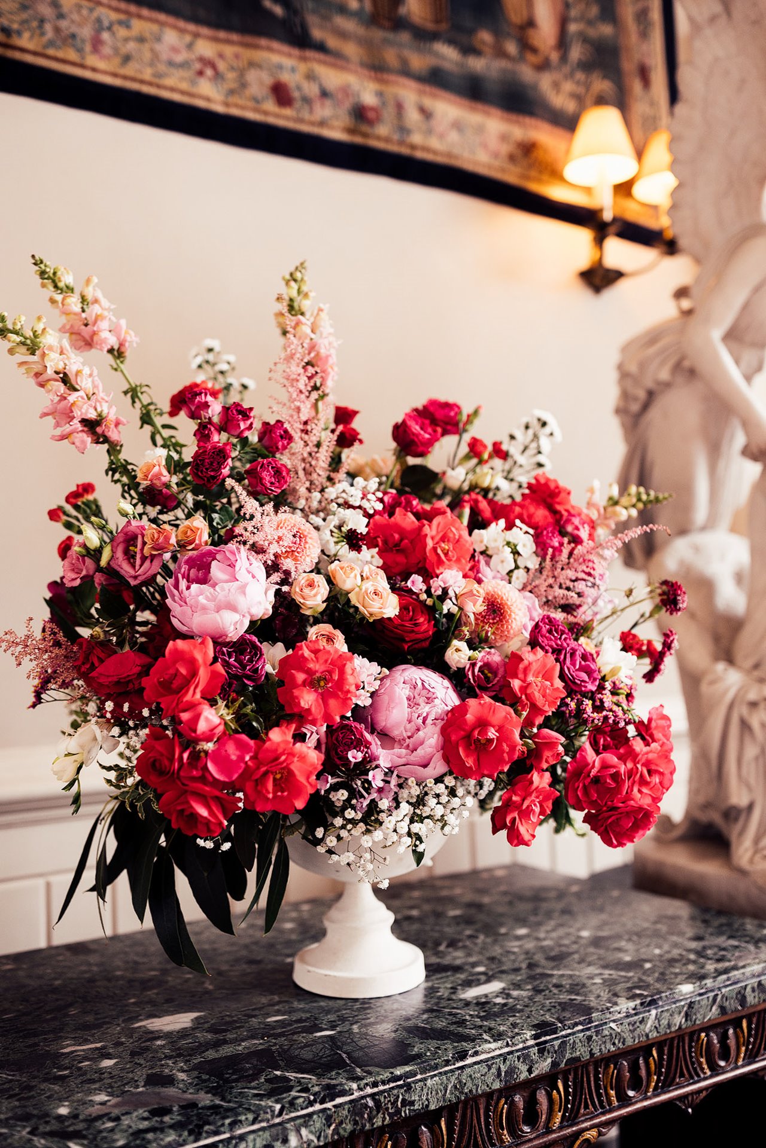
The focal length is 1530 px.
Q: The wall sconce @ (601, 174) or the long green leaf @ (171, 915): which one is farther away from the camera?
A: The wall sconce
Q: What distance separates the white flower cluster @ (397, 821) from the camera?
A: 1.36 m
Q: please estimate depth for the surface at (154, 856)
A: 1.32 m
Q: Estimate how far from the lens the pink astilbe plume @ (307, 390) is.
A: 1.42 m
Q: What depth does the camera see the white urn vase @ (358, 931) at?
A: 1.46 m
